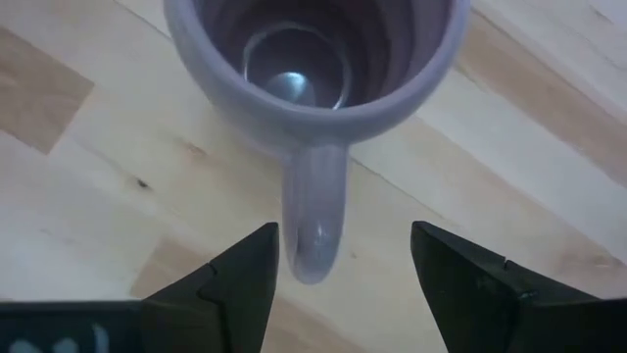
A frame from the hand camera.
camera to the spot at (460,258) distance pls
[centimeters] Round it. Answer: about 8 cm
camera to the spot at (267,197) distance pls
[centimeters] Round it. Answer: about 19 cm
camera to the spot at (427,56) distance pls
[centimeters] Round it. Answer: about 9 cm
